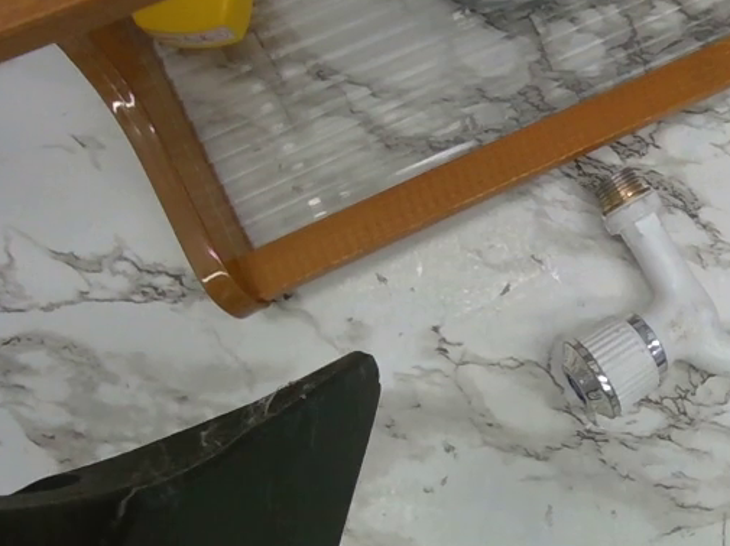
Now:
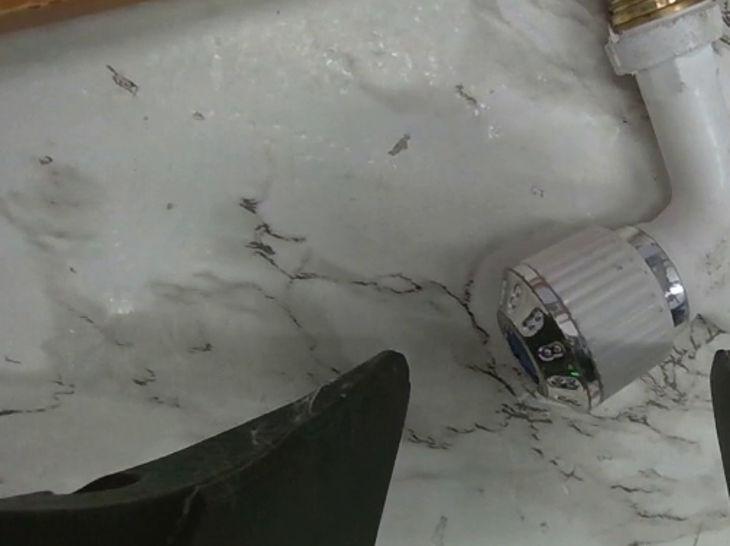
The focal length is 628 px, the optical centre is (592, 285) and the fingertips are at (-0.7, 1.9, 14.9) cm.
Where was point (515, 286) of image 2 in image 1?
[567, 350]
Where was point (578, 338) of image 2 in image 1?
[600, 371]
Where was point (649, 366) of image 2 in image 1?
[656, 396]
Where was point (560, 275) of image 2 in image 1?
[588, 339]
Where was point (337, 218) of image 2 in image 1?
[477, 331]
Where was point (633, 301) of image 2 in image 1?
[631, 352]
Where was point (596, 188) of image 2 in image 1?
[614, 298]
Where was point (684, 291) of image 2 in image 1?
[660, 344]
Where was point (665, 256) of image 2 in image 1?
[646, 324]
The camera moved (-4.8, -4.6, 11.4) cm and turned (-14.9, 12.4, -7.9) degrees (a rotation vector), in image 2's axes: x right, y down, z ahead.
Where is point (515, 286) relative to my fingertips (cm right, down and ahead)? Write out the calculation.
In image 1: (567, 350)
Lens distortion: small
Without the rotation = (567, 350) rotated by (14.9, -12.4, 7.9) degrees = (429, 171)
Parallax in y = 171 - 286 = -115 px
Pixels from centre = 171 - 285 = -114 px
Depth = (focal length * move down - pixels from centre * move ahead) / parallax = (628 * (-4.6) - (-114) * 11.4) / (-115) = (-2888.8 - (-1299.6)) / (-115) = -1589.2 / (-115) = 13.8 cm
Right of the camera = (x - centre x) * depth / focal length = (515 - 592) * 13.8 / 628 = -1.7 cm
Down from the camera = (y - centre y) * depth / focal length = (286 - 285) * 13.8 / 628 = 0.0 cm
From the fingertips = (right, down, depth) - fingertips = (-1.7, 0.0, 13.8) - (-0.7, 1.9, 14.9) = (-1.0, -1.9, -1.1) cm
Would the fingertips close on that exact spot? no
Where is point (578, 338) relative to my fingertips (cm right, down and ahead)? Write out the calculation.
In image 1: (600, 371)
Lens distortion: small
Without the rotation = (600, 371) rotated by (14.9, -12.4, 7.9) degrees = (461, 197)
Parallax in y = 197 - 338 = -141 px
Pixels from centre = 197 - 285 = -88 px
Depth = (focal length * move down - pixels from centre * move ahead) / parallax = (628 * (-4.6) - (-88) * 11.4) / (-141) = (-2888.8 - (-1003.2)) / (-141) = -1885.6 / (-141) = 13.4 cm
Right of the camera = (x - centre x) * depth / focal length = (578 - 592) * 13.4 / 628 = -0.3 cm
Down from the camera = (y - centre y) * depth / focal length = (338 - 285) * 13.4 / 628 = 1.1 cm
From the fingertips = (right, down, depth) - fingertips = (-0.3, 1.1, 13.4) - (-0.7, 1.9, 14.9) = (0.4, -0.8, -1.5) cm
Would the fingertips close on that exact spot? maybe
